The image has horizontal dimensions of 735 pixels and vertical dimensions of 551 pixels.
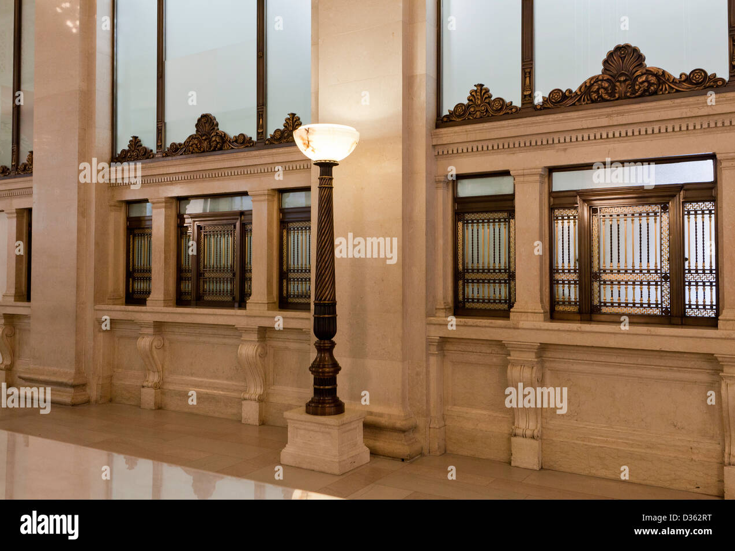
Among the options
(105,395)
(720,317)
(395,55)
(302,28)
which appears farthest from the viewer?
(105,395)

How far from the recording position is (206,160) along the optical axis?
7816 mm

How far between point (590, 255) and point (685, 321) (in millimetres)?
973

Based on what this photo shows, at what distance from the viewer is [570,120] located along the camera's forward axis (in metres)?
5.63

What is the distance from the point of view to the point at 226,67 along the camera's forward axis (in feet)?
25.8

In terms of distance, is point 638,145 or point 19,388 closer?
point 638,145

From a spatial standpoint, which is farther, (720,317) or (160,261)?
(160,261)

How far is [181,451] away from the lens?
20.3 ft

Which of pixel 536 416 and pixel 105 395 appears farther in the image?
pixel 105 395

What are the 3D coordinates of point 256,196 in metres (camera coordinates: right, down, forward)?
(-1.33, -0.94, 7.46)

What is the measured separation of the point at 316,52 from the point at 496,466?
4645 mm

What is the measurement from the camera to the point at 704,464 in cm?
512

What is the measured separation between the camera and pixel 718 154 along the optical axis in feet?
16.7

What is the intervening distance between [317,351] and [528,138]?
111 inches

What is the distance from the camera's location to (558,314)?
5899mm

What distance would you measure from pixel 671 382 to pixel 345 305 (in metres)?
3.06

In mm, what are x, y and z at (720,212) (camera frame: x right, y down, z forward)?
(2909, -520, 5132)

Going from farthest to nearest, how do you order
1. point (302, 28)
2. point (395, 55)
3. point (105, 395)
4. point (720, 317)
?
point (105, 395) > point (302, 28) > point (395, 55) > point (720, 317)

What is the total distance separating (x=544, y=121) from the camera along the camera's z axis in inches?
226

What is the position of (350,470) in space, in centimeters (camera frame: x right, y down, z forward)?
(-16, 174, 556)

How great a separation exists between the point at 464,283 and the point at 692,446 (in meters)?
2.46

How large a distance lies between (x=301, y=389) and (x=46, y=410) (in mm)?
3579

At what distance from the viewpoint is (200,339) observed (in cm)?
796
